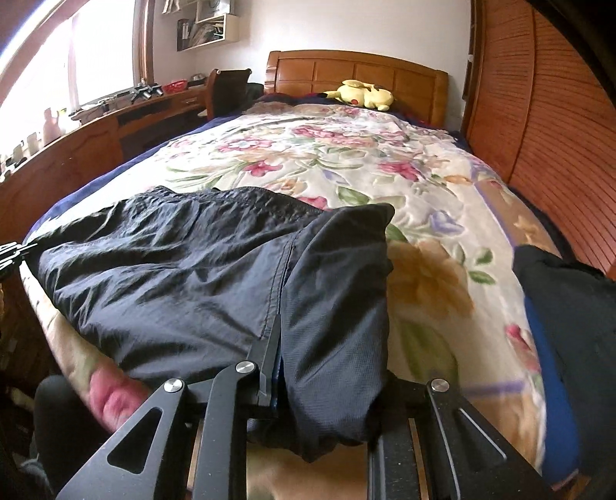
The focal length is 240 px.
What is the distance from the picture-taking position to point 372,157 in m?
0.663

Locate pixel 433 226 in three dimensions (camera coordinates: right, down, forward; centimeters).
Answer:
(22.5, -6.9, 38.4)

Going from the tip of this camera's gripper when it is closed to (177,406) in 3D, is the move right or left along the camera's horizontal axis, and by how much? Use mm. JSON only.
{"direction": "left", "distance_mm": 40}

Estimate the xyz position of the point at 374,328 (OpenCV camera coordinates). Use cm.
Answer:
(2.5, 2.4, 8.7)

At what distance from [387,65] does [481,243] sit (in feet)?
5.497

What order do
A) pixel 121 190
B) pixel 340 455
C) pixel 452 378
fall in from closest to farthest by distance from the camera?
pixel 340 455 → pixel 452 378 → pixel 121 190

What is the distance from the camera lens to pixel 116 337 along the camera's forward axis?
15.1 cm

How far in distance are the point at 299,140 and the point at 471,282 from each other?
0.730 metres

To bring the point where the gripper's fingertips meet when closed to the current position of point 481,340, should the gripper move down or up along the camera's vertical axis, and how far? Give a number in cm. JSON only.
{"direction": "down", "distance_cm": 4.9}

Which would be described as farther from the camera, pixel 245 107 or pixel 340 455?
pixel 245 107

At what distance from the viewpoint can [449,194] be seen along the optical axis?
501 mm

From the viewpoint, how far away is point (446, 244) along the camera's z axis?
347mm

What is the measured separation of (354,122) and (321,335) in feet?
4.603

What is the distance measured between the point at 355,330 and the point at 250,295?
126 mm

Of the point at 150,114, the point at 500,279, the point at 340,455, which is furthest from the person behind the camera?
the point at 150,114

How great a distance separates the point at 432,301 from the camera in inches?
10.21

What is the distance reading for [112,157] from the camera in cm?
94.3

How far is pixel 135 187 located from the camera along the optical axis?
0.488 m

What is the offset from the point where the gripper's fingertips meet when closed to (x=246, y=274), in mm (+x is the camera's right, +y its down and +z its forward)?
(-56, -29, 85)

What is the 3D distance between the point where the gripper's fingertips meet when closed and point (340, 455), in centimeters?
11.3

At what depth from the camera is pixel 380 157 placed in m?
0.664

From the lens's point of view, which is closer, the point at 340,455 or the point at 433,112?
the point at 340,455

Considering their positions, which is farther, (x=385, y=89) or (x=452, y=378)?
(x=385, y=89)

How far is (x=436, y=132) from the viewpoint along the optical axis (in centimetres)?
116.5

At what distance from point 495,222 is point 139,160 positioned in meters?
1.094

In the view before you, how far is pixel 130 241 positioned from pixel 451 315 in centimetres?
42.5

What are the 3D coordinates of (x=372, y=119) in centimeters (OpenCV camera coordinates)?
(39.1, -86.7, 120.5)
